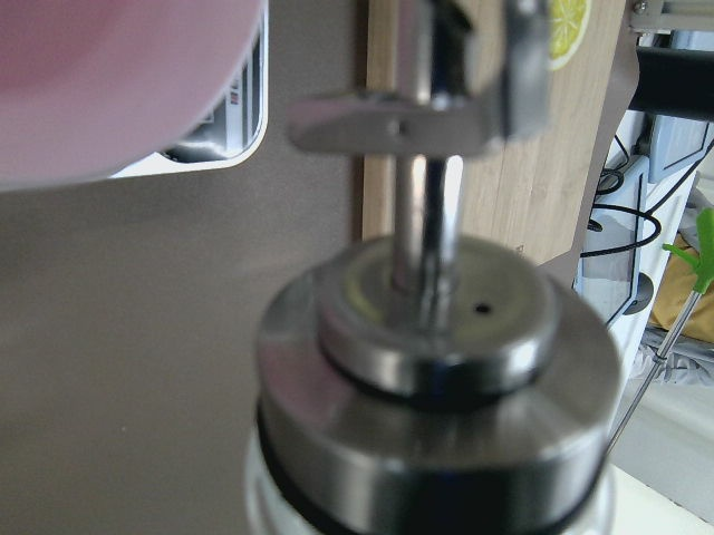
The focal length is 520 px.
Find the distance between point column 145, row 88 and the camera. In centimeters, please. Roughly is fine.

I'd say 9 centimeters.

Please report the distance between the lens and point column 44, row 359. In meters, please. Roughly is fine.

The camera is 0.20 meters from point column 44, row 359.

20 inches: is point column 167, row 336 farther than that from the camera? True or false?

False

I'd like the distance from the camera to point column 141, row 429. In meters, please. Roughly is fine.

0.25 meters, roughly.

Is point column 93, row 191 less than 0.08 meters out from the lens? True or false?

False

